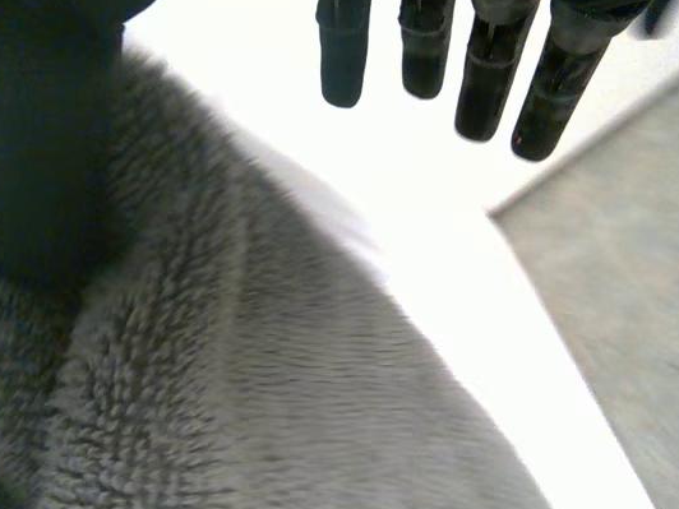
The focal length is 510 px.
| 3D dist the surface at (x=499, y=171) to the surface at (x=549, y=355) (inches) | 12.6 |
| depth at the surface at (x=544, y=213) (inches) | 32.2 |
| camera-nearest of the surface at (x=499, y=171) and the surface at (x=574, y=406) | surface at (x=574, y=406) |
